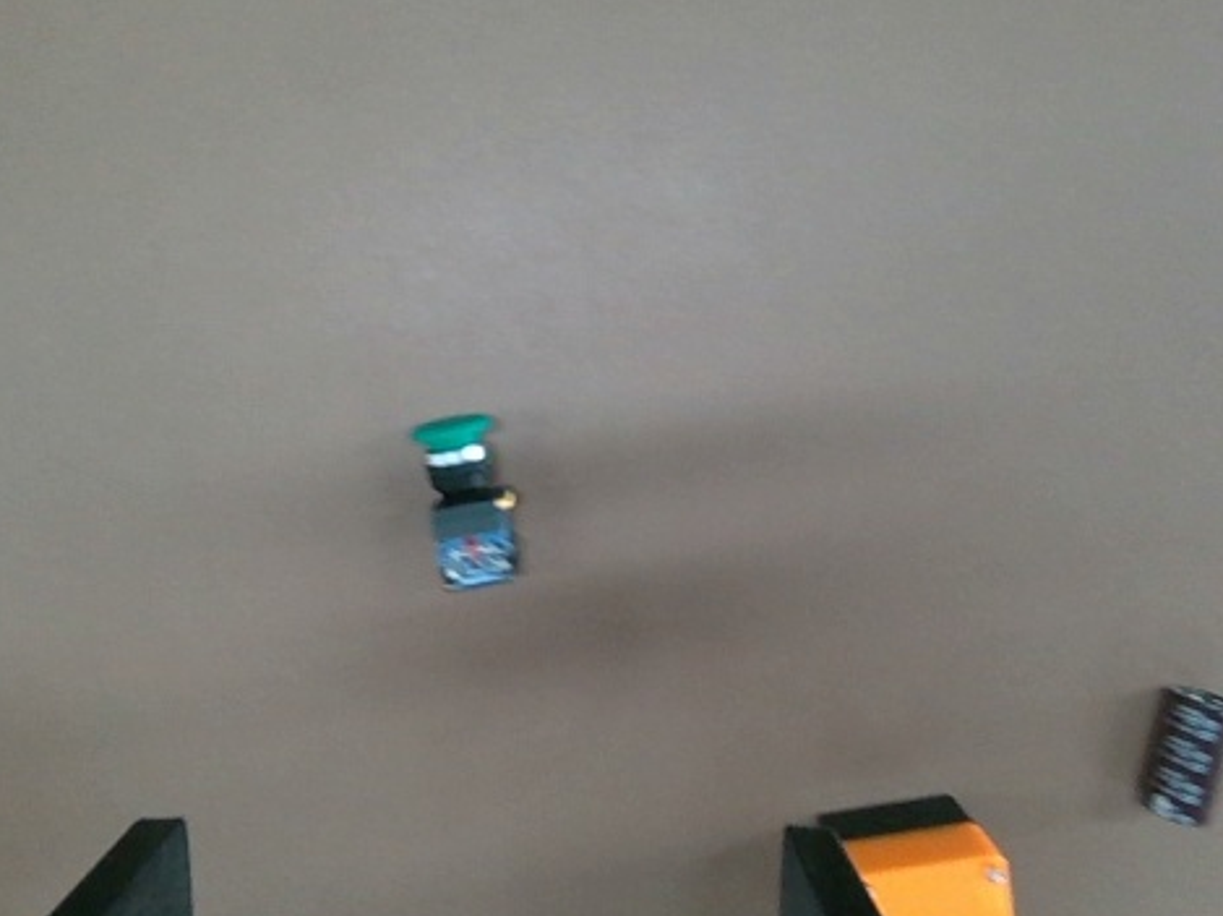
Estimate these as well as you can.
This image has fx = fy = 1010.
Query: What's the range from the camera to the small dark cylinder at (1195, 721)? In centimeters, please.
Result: Approx. 48.4 cm.
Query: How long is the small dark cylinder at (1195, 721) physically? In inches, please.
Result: Approx. 2.6 in.
